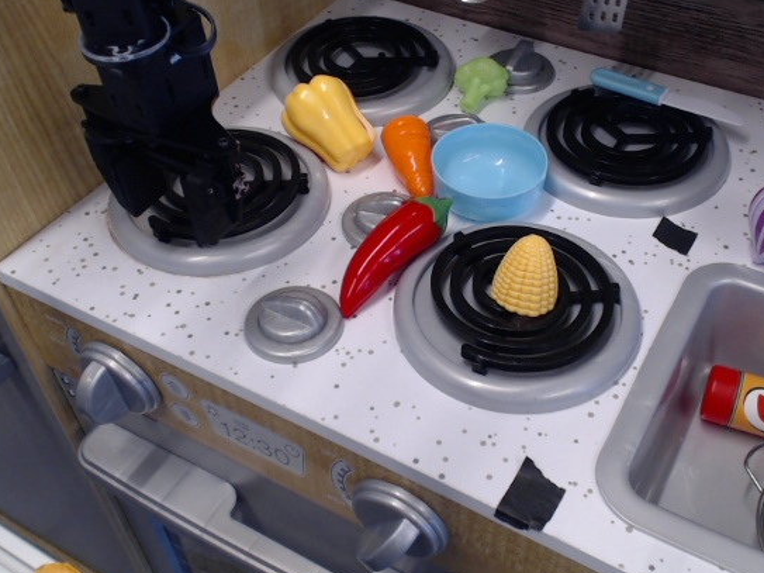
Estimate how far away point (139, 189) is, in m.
0.458
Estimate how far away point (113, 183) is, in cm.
44.5
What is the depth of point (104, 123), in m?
0.428
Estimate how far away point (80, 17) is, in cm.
36.3
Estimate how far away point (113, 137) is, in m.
0.431
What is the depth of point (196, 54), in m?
0.404
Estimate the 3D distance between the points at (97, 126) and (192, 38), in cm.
7.5
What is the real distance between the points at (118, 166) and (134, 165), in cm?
1.1
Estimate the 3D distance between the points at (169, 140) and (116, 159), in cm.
5.4
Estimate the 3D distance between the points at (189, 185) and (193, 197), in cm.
0.8
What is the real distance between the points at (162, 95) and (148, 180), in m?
0.081
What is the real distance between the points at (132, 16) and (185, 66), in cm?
4.1
